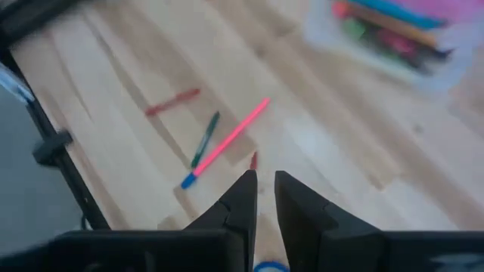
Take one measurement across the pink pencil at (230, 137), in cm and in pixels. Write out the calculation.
Real size ≈ 17.7 cm
Edge pixels: (181, 187), (269, 99)
Size in the image = sqrt((269 - 181)^2 + (187 - 99)^2) = 124 px
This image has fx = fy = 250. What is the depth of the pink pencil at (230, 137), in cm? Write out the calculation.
Depth = focal length * real size / size in the image = 250 * 17.7 / 124 = 35.7 cm
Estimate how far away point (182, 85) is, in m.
0.380
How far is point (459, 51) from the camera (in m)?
0.351
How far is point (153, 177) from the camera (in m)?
0.349
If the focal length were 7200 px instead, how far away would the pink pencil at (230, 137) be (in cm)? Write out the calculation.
Depth = focal length * real size / size in the image = 7200 * 17.7 / 124 = 1027.7 cm
